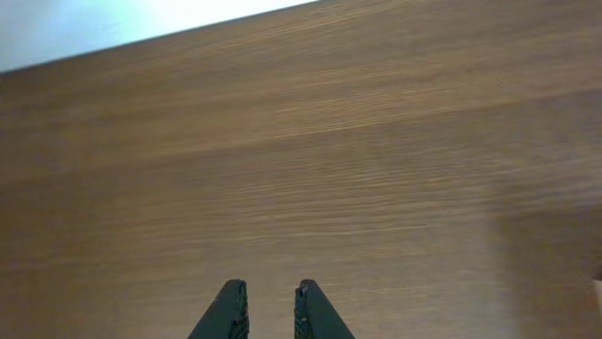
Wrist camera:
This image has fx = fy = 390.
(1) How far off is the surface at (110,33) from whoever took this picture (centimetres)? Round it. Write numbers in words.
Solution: Forty-three centimetres.
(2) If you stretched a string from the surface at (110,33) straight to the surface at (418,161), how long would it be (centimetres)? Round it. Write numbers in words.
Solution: Thirty-seven centimetres.
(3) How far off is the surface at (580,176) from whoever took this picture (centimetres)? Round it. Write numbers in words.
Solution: Thirty-five centimetres.
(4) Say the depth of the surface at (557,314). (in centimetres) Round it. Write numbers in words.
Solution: Thirty-four centimetres.
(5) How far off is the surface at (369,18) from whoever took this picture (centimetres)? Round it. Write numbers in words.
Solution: Forty-one centimetres.
